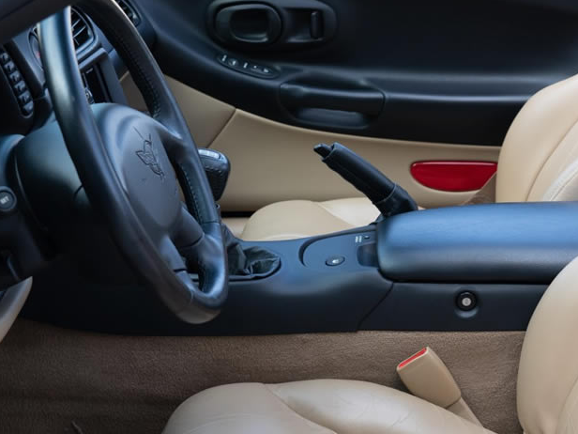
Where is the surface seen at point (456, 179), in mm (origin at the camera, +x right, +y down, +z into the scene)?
(367, -82, 2403)

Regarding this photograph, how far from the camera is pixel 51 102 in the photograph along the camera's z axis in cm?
128

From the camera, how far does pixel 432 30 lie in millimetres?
2371

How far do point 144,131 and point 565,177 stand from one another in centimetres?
75

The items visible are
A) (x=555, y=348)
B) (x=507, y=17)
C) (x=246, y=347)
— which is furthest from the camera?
(x=507, y=17)

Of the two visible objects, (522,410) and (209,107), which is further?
(209,107)

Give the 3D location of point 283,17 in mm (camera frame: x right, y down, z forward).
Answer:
(-9, -428, 2406)

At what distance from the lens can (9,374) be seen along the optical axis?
5.33 ft

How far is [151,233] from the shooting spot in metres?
1.22

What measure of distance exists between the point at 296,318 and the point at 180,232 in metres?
0.32

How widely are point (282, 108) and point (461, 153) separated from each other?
400 millimetres

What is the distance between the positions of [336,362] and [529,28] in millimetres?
1040

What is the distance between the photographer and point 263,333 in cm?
159

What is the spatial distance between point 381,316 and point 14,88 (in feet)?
1.90

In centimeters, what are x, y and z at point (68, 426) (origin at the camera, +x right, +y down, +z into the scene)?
(-32, 31, 165)

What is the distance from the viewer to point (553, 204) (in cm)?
162

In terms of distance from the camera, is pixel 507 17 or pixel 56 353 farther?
pixel 507 17

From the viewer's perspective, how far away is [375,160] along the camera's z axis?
2.42 m

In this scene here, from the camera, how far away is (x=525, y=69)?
2.35m

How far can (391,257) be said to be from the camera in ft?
5.17

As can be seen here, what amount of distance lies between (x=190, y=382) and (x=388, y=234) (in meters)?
0.36

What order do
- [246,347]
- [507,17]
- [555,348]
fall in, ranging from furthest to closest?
[507,17] > [246,347] > [555,348]
